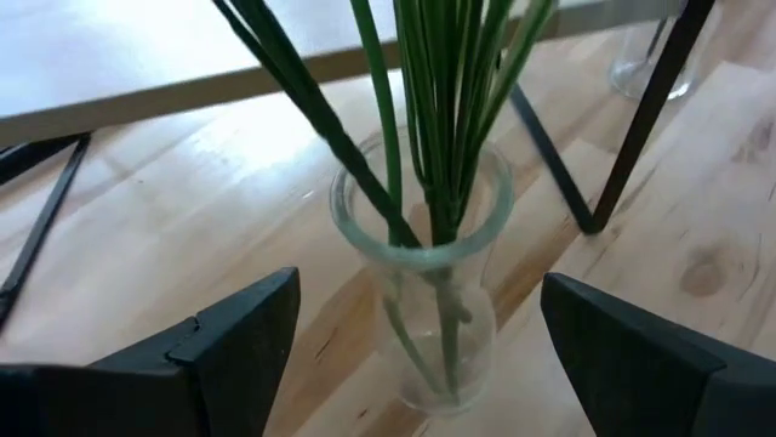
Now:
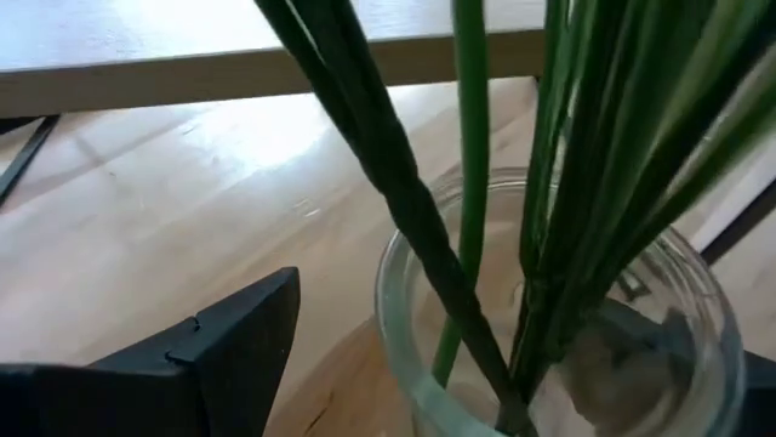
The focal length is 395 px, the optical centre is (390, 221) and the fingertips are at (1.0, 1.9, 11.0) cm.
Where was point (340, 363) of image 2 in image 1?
[340, 304]
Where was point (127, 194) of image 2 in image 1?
[152, 197]
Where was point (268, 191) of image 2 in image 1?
[271, 181]
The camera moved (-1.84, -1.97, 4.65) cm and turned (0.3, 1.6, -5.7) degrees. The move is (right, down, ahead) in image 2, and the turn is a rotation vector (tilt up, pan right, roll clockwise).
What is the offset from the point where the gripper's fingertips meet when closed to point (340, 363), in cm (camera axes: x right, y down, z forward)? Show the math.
Same point in image 1: (340, 304)
Lens distortion: small
With the camera's turn undone = (340, 304) rotated by (-0.3, -1.6, 5.7) degrees = (321, 301)
Parallax in y = 301 − 363 = -62 px
Pixels from centre = 301 − 221 = 80 px
Depth = (focal length × move down − pixels from centre × move ahead) ÷ parallax = (395 × (-1.97) − 80 × 4.65) ÷ (-62) = (-778.15 − 372) ÷ (-62) = -1150.15 ÷ (-62) = 18.6 cm
Right of the camera = (x − centre x) × depth ÷ focal length = (340 − 390) × 18.6 ÷ 395 = -2.4 cm
Down from the camera = (y − centre y) × depth ÷ focal length = (363 − 221) × 18.6 ÷ 395 = 6.7 cm
Offset = (right, down, depth) − fingertips = (-2.4, 6.7, 18.6) − (1.0, 1.9, 11.0) = (-3.4, 4.8, 7.6) cm
If I closed now, would that point be between the fingertips? no
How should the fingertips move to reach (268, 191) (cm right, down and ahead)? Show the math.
Same point in image 1: (271, 181)
Lens distortion: small
With the camera's turn undone = (271, 181) rotated by (-0.3, -1.6, 5.7) degrees = (263, 170)
Parallax in y = 170 − 191 = -21 px
Pixels from centre = 170 − 221 = -51 px
Depth = (focal length × move down − pixels from centre × move ahead) ÷ parallax = (395 × (-1.97) − (-51) × 4.65) ÷ (-21) = (-778.15 − (-237.15)) ÷ (-21) = -541 ÷ (-21) = 25.8 cm
Right of the camera = (x − centre x) × depth ÷ focal length = (268 − 390) × 25.8 ÷ 395 = -8.0 cm
Down from the camera = (y − centre y) × depth ÷ focal length = (191 − 221) × 25.8 ÷ 395 = -2.0 cm
Offset = (right, down, depth) − fingertips = (-8.0, -2.0, 25.8) − (1.0, 1.9, 11.0) = (-9.0, -3.9, 14.8) cm
If I closed now, would that point be between the fingertips? no
